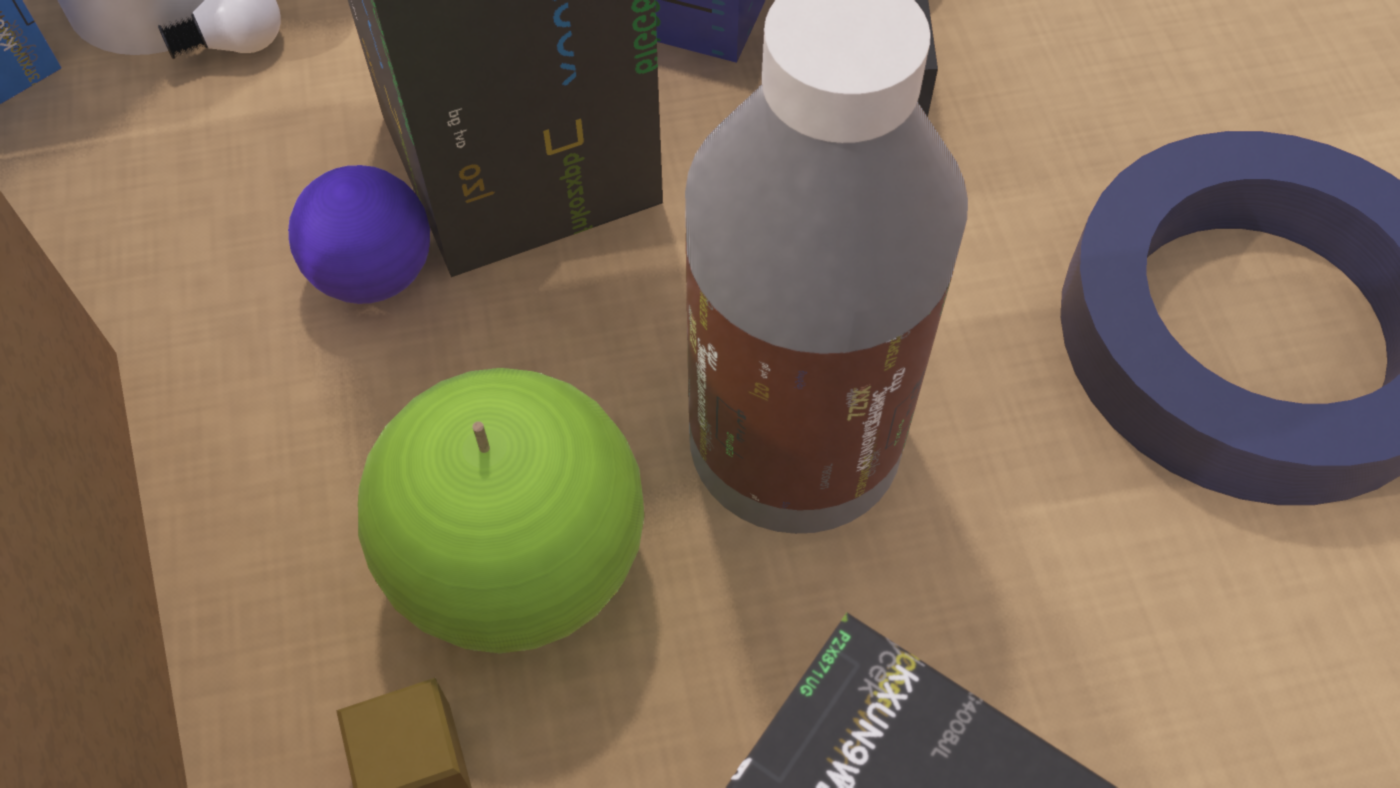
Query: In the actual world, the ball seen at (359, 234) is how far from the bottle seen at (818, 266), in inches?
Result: 6.2
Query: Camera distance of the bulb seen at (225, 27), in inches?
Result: 17.1
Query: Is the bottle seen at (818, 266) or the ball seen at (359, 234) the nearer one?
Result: bottle
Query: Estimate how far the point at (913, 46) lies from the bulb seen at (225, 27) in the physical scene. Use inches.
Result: 10.9
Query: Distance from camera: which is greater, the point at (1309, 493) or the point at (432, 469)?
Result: point at (1309, 493)
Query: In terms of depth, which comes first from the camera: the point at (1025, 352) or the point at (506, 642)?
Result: point at (506, 642)
